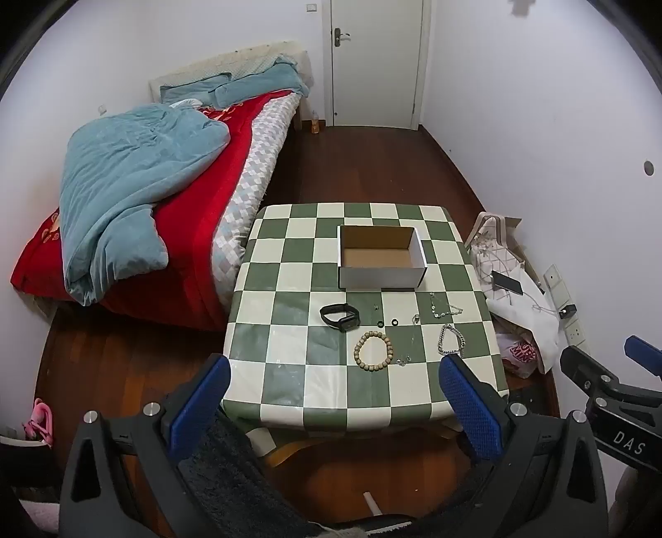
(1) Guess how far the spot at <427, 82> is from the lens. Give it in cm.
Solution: It's roughly 169.6 cm from the lens.
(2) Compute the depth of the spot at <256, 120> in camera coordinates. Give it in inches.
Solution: Around 44.0 in.
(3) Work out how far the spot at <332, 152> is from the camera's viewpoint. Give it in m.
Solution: About 1.801 m from the camera.
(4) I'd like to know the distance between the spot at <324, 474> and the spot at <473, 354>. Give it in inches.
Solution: Around 23.0 in, point to point.
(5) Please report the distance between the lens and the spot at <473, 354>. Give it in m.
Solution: I'd say 0.438 m.
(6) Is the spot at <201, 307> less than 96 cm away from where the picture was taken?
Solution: Yep
